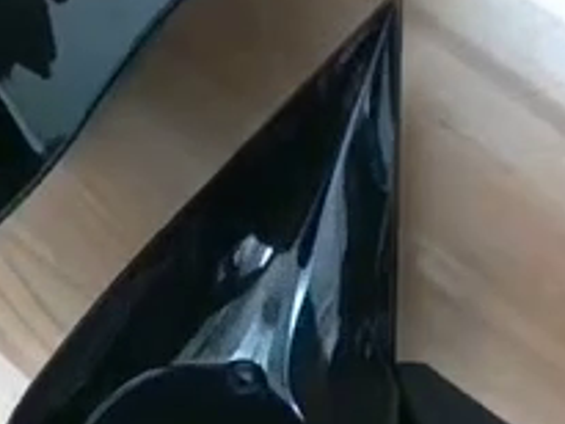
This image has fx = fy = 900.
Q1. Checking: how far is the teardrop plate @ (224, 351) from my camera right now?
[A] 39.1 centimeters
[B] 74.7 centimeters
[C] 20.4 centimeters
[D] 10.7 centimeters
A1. [D] 10.7 centimeters

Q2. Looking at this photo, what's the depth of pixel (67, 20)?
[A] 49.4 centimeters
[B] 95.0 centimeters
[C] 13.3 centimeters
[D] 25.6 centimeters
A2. [C] 13.3 centimeters

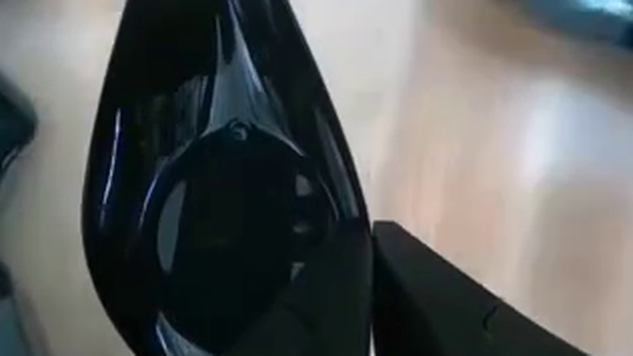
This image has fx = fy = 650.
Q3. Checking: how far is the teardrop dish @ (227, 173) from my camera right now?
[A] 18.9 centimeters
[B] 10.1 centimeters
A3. [B] 10.1 centimeters

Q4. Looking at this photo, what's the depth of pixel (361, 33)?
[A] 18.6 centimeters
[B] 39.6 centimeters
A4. [A] 18.6 centimeters

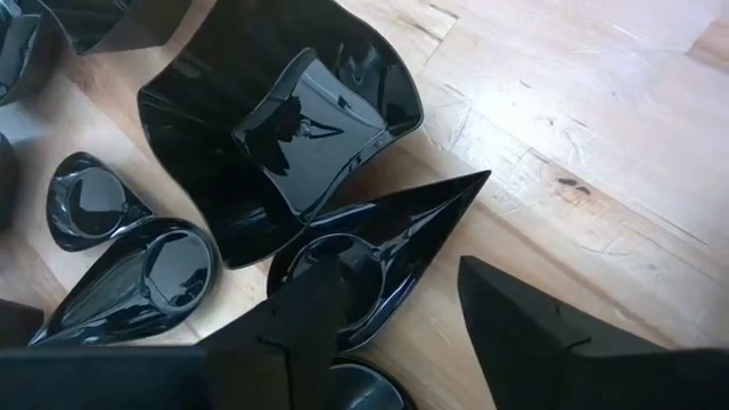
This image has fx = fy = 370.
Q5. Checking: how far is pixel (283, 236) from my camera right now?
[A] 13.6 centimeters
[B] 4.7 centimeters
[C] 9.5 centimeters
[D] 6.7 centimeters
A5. [A] 13.6 centimeters

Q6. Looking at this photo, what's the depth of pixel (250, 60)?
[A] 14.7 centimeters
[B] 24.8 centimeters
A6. [A] 14.7 centimeters

